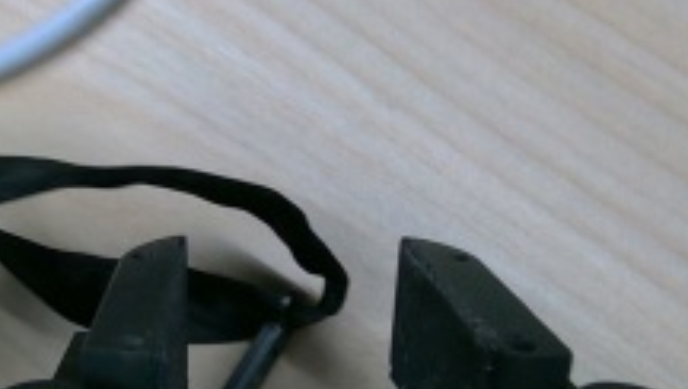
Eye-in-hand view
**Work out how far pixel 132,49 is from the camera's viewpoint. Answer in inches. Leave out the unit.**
5.2

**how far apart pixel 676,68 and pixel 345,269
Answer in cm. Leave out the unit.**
7.9

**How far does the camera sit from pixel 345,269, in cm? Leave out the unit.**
12.9

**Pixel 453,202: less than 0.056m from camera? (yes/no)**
No.

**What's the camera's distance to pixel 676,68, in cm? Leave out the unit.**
15.3

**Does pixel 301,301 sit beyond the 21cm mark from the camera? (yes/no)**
No.

